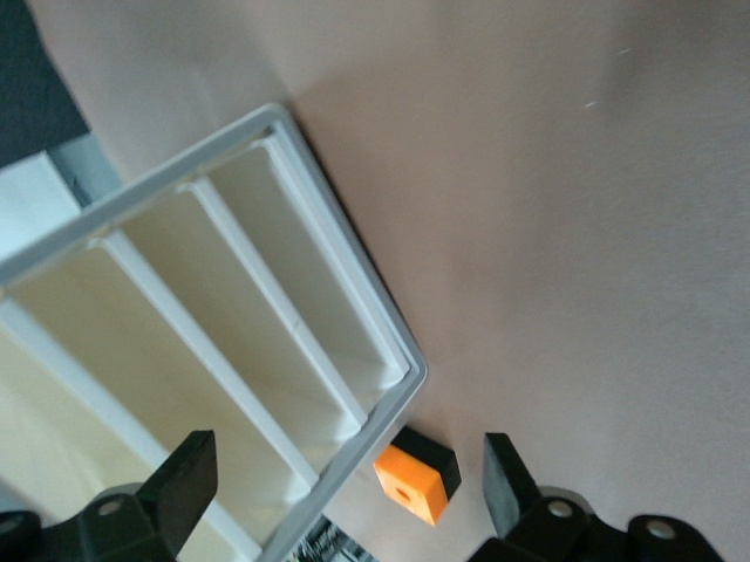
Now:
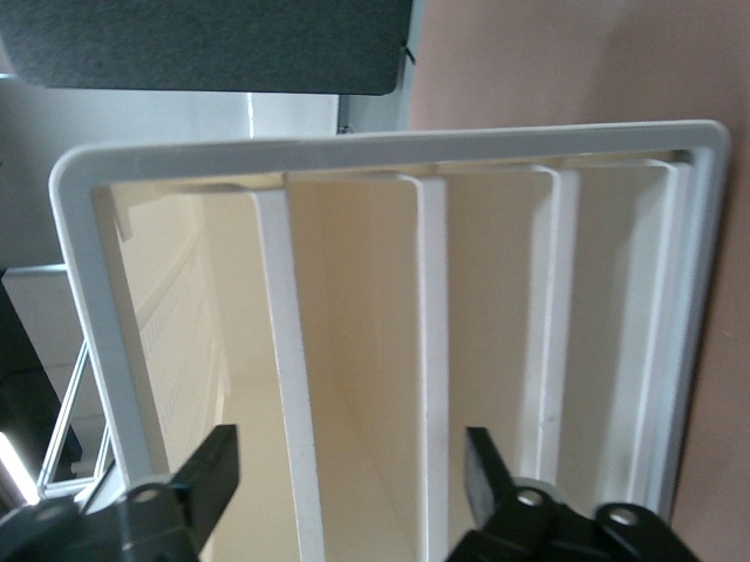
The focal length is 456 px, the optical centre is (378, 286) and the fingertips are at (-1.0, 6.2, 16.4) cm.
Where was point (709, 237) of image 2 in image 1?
[314, 167]
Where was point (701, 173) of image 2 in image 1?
[283, 136]
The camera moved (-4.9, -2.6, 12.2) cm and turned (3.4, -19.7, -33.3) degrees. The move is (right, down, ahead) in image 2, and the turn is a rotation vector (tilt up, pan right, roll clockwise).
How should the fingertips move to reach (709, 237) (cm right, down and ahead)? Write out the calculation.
Match in image 1: (314, 167)
Lens distortion: small
Without the rotation = (314, 167) rotated by (-3.4, 19.7, 33.3) degrees = (534, 220)
Shift in x = 534 - 709 = -175 px
Pixels from centre = 534 - 378 = 156 px
Depth = (focal length * move right - pixels from centre * move ahead) / shift = (456 * (-4.9) - 156 * 12.2) / (-175) = (-2234.4 - 1903.2) / (-175) = -4137.6 / (-175) = 23.6 cm
Right of the camera ~ 17.3 cm
Down from the camera ~ -2.6 cm
Offset = (right, down, depth) - fingertips = (17.3, -2.6, 23.6) - (-1.0, 6.2, 16.4) = (18.3, -8.8, 7.2) cm
Between the fingers? no
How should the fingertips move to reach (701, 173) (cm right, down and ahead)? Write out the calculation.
Match in image 1: (283, 136)
Lens distortion: small
Without the rotation = (283, 136) rotated by (-3.4, 19.7, 33.3) degrees = (524, 179)
Shift in x = 524 - 701 = -177 px
Pixels from centre = 524 - 378 = 146 px
Depth = (focal length * move right - pixels from centre * move ahead) / shift = (456 * (-4.9) - 146 * 12.2) / (-177) = (-2234.4 - 1781.2) / (-177) = -4015.6 / (-177) = 22.7 cm
Right of the camera ~ 16.3 cm
Down from the camera ~ -5.7 cm
Offset = (right, down, depth) - fingertips = (16.3, -5.7, 22.7) - (-1.0, 6.2, 16.4) = (17.3, -11.9, 6.3) cm
Between the fingers? no
